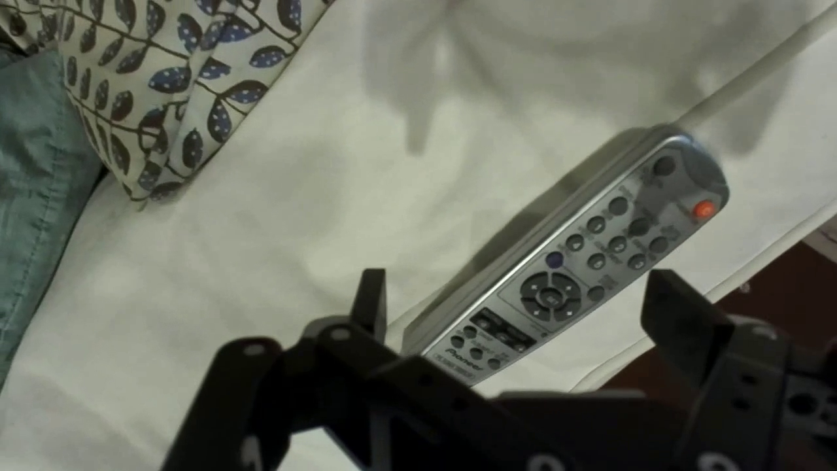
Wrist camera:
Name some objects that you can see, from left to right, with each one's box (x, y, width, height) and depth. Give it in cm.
1. leaf patterned pillow: [0, 0, 330, 201], 22.6 cm
2. silver remote control: [402, 125, 327, 260], 17.9 cm

